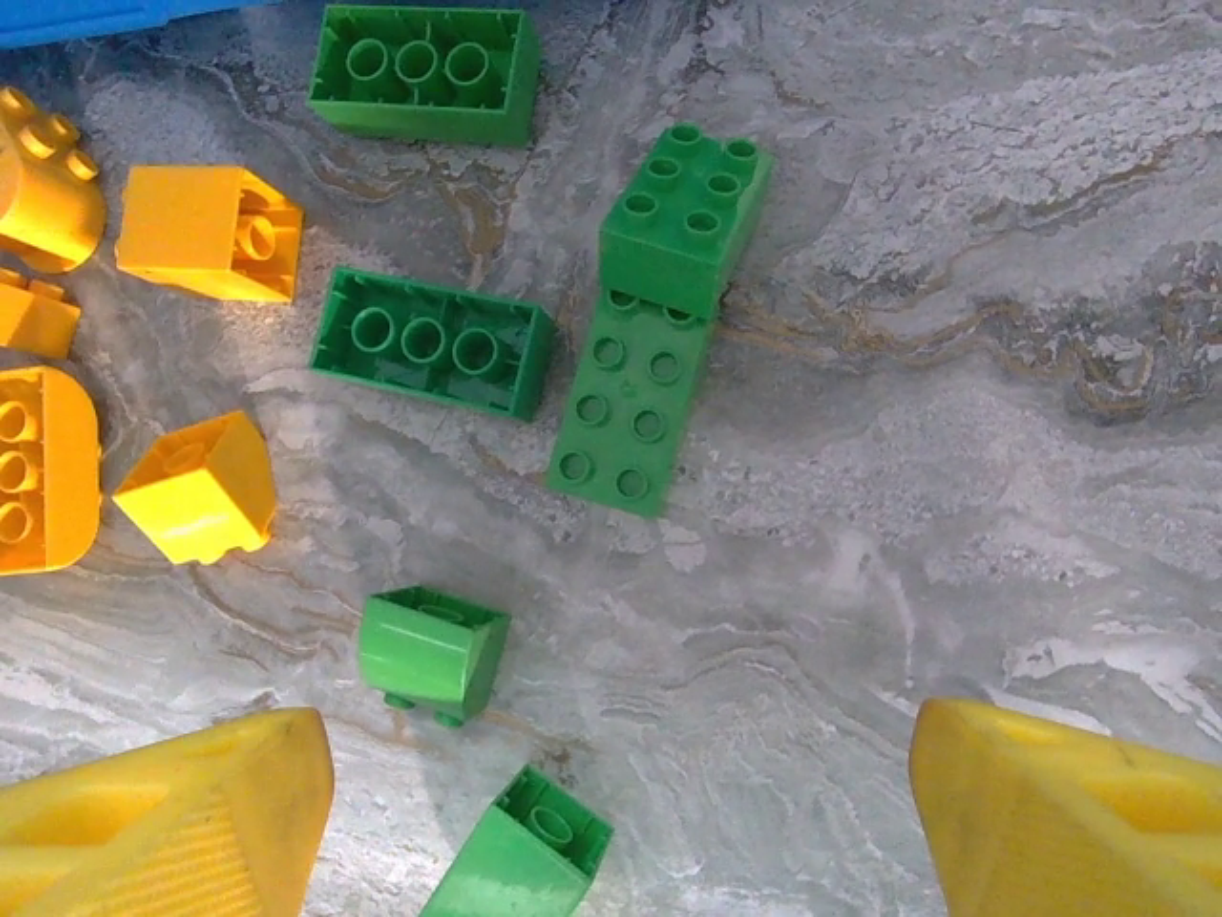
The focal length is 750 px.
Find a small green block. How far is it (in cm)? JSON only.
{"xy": [430, 648], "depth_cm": 19.4}
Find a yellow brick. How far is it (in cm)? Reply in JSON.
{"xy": [210, 230], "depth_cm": 21.4}
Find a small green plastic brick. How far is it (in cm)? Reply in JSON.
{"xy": [401, 71], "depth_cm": 21.8}
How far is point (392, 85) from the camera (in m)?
0.223
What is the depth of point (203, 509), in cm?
21.4
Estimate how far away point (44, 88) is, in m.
0.267
